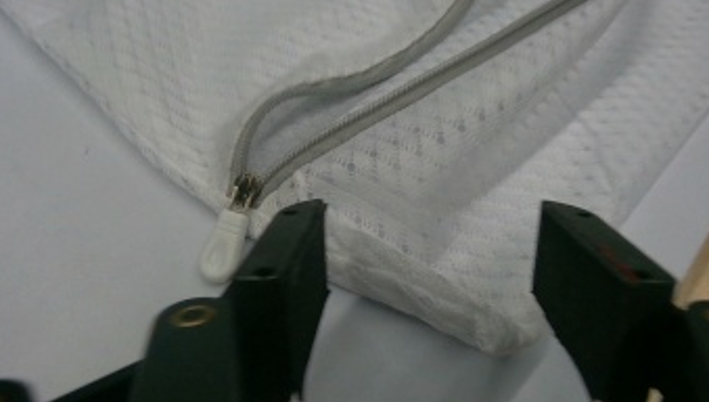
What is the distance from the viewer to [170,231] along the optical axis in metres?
0.132

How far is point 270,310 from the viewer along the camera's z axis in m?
0.068

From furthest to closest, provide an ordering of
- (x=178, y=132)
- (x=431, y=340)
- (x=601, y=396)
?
1. (x=178, y=132)
2. (x=431, y=340)
3. (x=601, y=396)

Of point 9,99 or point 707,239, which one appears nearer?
point 707,239

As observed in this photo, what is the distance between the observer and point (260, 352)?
0.229 feet

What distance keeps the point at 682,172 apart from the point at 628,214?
0.085 ft

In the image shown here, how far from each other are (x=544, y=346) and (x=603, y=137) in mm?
73

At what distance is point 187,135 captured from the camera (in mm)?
145

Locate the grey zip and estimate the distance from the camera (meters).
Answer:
[423,86], 0.149 meters

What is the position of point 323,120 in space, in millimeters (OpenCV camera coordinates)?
(-10, -26, 147)

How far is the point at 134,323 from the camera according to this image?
0.120m

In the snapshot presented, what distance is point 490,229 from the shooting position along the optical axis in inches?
4.78

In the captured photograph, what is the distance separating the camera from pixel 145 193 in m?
0.137

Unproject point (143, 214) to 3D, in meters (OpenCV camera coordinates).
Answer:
(-0.060, 0.004, 0.134)

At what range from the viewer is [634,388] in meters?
0.067

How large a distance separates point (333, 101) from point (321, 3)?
0.158 feet

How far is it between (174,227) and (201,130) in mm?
32

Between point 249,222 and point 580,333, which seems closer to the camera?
point 580,333
